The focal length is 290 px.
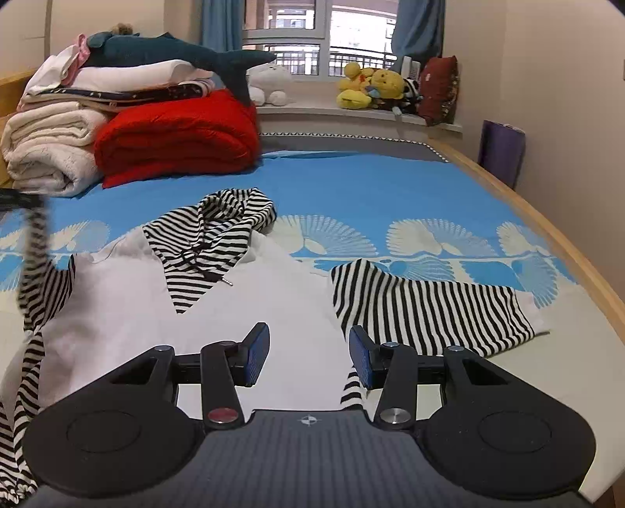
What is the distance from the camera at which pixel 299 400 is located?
31.0cm

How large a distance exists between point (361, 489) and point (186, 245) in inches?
22.27

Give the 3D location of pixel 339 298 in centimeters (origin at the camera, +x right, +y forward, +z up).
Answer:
(4.2, 43.6, -5.3)

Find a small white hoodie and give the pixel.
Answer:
(129,313)

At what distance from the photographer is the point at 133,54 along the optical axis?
0.732 metres

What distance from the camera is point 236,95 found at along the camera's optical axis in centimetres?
90.9

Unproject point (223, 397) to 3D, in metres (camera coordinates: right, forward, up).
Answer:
(-0.021, 0.064, -0.033)

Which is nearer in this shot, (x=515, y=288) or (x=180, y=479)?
(x=180, y=479)

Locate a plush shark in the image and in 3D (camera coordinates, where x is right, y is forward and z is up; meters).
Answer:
(176, 51), at (-0.485, 0.767, 0.764)

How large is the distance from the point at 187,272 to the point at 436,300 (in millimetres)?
422

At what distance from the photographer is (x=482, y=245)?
594mm

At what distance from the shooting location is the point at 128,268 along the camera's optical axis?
1.570 ft

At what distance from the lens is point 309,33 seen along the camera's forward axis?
1.626 meters

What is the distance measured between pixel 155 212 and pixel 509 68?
164.4cm

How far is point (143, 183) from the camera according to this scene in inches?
32.79

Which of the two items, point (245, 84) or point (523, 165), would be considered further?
point (523, 165)

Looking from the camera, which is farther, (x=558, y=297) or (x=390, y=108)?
(x=390, y=108)

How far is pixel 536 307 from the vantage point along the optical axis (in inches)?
16.83

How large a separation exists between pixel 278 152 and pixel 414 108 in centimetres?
82.8

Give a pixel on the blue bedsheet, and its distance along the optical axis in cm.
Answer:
(371, 188), 81.5 cm

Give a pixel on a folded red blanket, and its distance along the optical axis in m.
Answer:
[176, 137], 0.757 m
